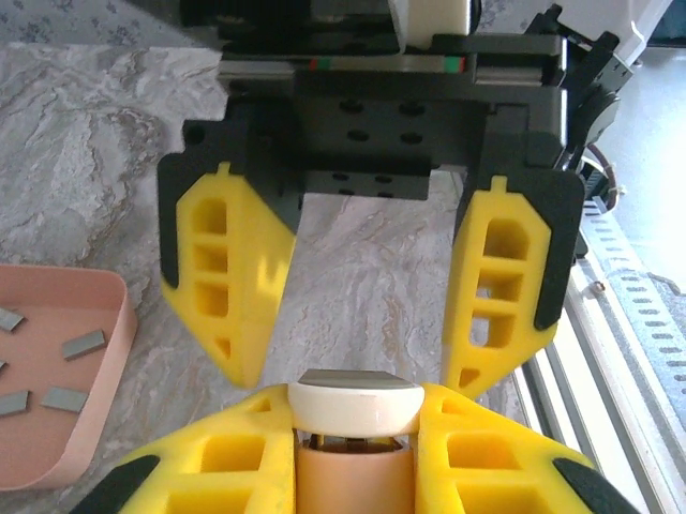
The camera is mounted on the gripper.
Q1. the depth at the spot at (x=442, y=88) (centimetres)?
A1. 10.6 cm or so.

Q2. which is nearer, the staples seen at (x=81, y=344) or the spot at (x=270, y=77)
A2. The spot at (x=270, y=77), by the look of it.

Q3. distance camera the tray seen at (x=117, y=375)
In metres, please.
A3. 0.272 m from the camera.

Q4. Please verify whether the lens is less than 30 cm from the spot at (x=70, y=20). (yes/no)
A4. No.

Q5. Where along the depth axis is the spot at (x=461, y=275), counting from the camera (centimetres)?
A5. Close to 10.6 cm.

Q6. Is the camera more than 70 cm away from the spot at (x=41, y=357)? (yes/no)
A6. No.

